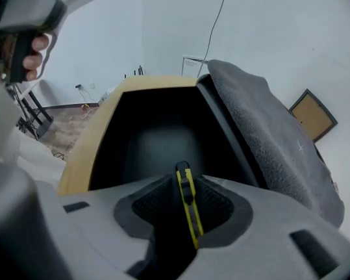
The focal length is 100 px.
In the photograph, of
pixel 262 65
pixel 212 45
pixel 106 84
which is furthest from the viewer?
pixel 106 84

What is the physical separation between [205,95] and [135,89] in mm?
208

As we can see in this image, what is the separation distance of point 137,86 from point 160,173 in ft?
0.787

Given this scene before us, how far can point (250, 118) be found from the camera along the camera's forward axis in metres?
0.068

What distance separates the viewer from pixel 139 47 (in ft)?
2.033

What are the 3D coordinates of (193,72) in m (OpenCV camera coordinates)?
(0.145, -0.561, 0.691)

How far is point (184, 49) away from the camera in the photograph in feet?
1.908

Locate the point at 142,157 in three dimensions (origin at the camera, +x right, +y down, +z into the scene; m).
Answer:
(-0.046, 0.025, 0.139)

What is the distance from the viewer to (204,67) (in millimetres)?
609

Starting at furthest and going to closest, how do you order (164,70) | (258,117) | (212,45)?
(164,70), (212,45), (258,117)

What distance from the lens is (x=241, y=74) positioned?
10.3cm

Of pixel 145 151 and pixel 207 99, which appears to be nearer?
pixel 207 99

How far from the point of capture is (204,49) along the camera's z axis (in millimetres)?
557

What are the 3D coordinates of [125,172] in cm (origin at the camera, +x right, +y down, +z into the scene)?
(-6.7, 4.4, 12.5)

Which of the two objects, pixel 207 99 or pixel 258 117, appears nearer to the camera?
pixel 258 117

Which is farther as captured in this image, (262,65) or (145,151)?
(262,65)

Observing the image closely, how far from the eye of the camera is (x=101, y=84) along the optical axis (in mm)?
946

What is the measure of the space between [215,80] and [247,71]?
60.9 cm

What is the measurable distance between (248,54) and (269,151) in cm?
72.2

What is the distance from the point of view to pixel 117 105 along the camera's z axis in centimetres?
11.2

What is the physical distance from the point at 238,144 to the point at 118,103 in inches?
5.73

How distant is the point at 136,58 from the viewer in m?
0.707

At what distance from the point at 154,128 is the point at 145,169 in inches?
2.68
